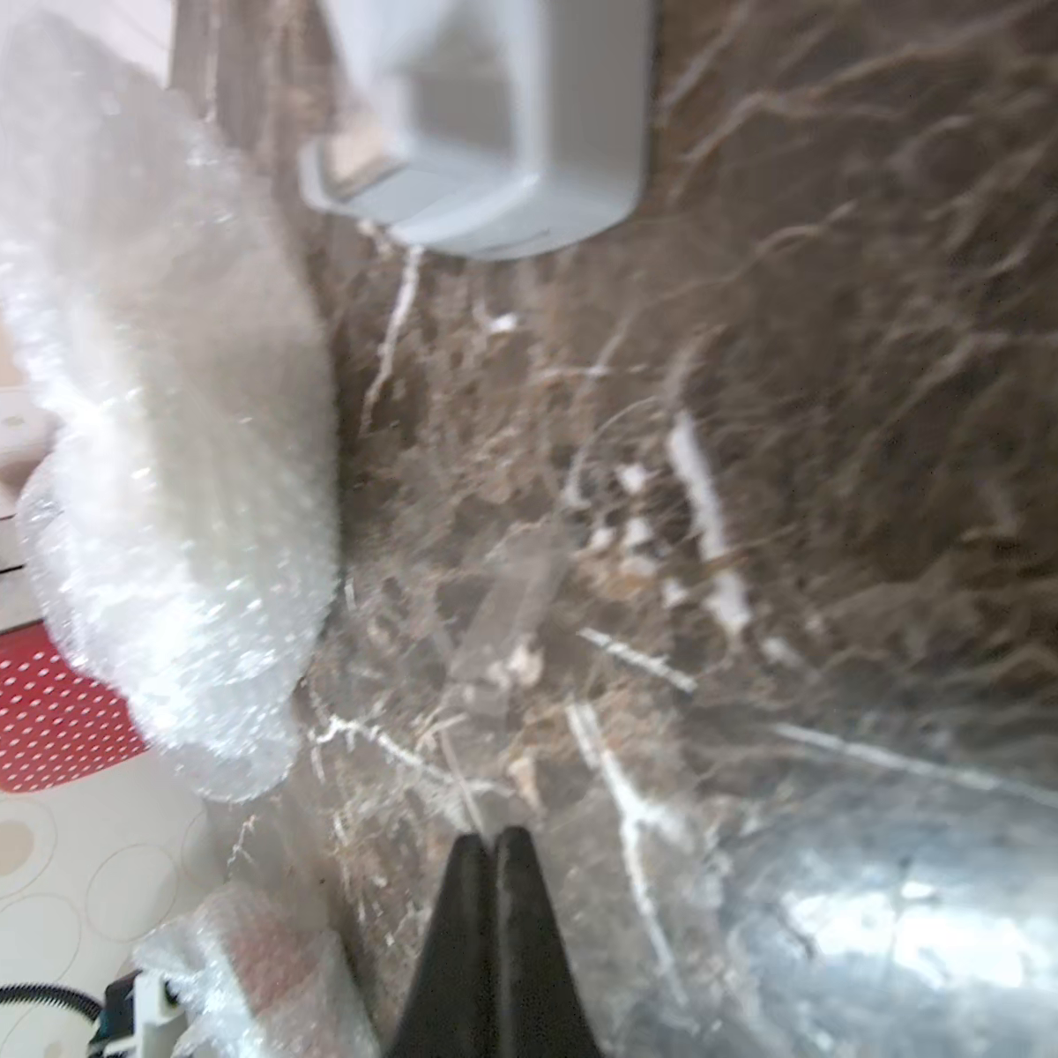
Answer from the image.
The bubble wrap near (x=168, y=339) lies at roughly 170 millimetres from the camera.
